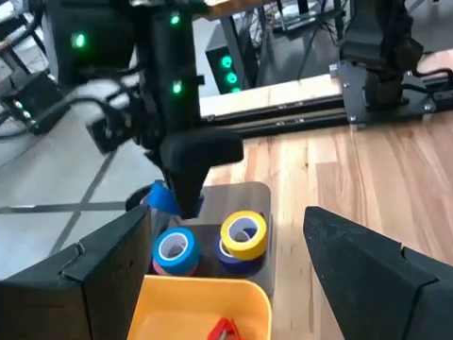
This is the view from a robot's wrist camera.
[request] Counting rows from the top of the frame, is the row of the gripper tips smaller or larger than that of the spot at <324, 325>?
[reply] The row number is smaller for the gripper tips.
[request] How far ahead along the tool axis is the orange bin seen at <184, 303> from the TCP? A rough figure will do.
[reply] 20 cm ahead.
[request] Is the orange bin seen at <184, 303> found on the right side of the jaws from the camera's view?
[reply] no
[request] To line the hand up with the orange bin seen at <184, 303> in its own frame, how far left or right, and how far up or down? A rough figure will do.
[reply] Go 3 cm left and 23 cm down.
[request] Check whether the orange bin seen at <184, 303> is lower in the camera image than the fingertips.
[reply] Yes.
